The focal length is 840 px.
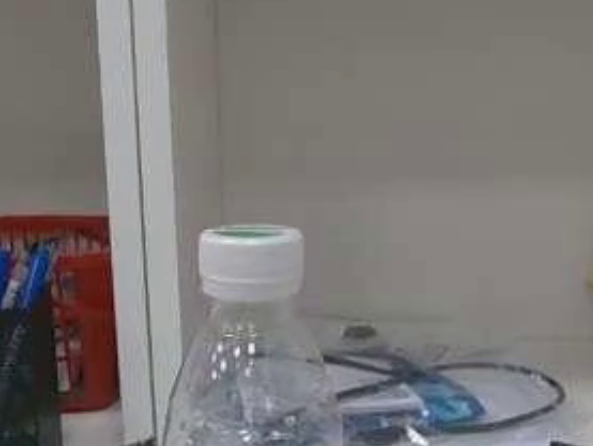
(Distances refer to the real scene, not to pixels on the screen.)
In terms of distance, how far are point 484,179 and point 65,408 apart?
1.289 feet

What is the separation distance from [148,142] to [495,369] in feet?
0.962

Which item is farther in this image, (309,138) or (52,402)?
(309,138)

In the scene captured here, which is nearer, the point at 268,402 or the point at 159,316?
the point at 268,402

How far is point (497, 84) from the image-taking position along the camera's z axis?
71.4 cm

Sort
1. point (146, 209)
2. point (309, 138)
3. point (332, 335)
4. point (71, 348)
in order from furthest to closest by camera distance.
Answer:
point (309, 138) > point (332, 335) > point (71, 348) > point (146, 209)

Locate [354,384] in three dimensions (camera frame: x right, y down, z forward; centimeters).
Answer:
(3.7, 10.3, 52.6)

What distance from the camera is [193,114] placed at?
1.872ft

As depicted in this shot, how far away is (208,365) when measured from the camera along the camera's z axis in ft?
0.819

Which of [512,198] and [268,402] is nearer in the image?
[268,402]

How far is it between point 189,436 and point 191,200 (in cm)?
31.4

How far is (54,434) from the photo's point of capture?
1.658 ft

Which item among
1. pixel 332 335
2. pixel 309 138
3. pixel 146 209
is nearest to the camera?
pixel 146 209

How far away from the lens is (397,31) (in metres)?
0.708

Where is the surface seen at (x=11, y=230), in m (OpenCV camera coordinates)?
(-0.245, 0.007, 0.725)

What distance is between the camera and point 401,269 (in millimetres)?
740

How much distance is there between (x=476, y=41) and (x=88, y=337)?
0.397 metres

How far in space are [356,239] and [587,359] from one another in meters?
0.219

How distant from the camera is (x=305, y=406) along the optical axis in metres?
0.247

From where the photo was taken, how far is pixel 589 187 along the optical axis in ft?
2.385

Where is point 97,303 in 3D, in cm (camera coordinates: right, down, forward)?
(-13.3, 5.5, 56.3)

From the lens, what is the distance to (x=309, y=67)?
2.343 feet

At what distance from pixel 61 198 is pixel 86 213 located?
0.083ft
